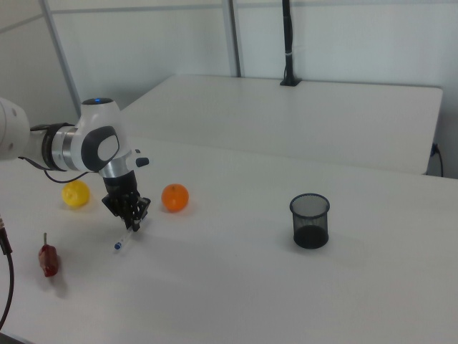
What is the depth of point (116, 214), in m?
1.12
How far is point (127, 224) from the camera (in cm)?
113.0
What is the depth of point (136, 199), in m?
1.07
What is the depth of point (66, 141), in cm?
89.2
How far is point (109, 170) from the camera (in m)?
1.01
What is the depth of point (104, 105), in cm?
94.2
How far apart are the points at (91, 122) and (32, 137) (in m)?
0.12
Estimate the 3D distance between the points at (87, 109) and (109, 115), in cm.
4.8
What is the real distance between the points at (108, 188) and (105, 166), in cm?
6.8
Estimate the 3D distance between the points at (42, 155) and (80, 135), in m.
0.10
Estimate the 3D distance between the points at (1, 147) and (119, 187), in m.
0.38
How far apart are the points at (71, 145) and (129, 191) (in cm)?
21.3
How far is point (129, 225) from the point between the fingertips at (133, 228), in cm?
1.6
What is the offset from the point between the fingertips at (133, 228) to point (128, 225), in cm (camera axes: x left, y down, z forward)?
1.1, -1.1, -1.0
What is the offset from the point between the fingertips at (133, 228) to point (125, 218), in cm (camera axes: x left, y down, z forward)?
1.6, -3.0, -2.0
